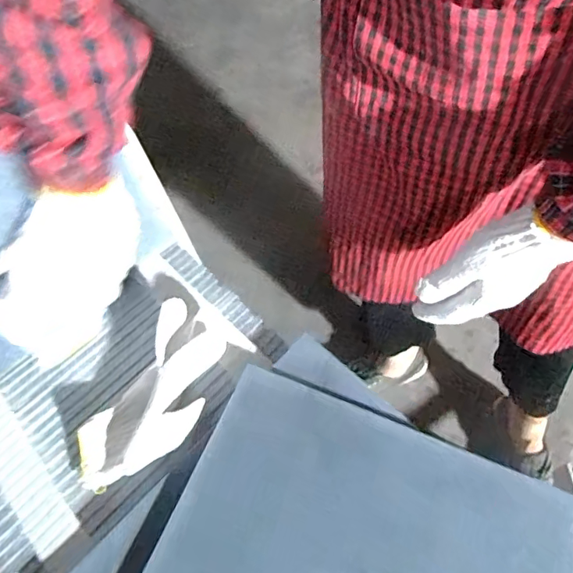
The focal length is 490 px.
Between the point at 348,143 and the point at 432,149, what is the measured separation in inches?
4.03

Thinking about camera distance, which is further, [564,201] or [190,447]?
[190,447]

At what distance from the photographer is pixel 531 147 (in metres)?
0.378

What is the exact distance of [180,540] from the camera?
1.372 ft

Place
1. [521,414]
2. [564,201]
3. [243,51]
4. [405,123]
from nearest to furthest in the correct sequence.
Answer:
[564,201] → [405,123] → [521,414] → [243,51]

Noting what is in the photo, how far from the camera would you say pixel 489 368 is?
0.949 meters

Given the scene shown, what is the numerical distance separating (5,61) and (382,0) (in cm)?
26.5

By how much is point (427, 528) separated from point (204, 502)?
0.180 metres

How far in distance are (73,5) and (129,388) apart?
34.6 centimetres

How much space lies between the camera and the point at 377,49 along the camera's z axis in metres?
0.362

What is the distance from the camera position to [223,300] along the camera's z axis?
548 mm

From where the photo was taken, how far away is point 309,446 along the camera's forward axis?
0.450 meters

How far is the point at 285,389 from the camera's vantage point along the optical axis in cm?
47.4

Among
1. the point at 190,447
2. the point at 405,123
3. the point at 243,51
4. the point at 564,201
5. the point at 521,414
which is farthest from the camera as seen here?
the point at 243,51

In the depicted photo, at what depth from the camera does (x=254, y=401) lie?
1.538 ft

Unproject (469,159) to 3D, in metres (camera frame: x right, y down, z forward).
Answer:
(0.157, -0.109, 0.399)

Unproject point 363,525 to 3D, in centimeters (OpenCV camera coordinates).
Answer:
(6.3, 18.8, 41.1)

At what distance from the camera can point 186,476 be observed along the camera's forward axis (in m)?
0.439

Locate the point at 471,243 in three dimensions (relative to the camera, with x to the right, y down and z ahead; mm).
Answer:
(153, -37, 393)

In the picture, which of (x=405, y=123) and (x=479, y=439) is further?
(x=479, y=439)

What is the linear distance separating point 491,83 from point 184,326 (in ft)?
1.145

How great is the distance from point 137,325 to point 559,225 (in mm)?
420
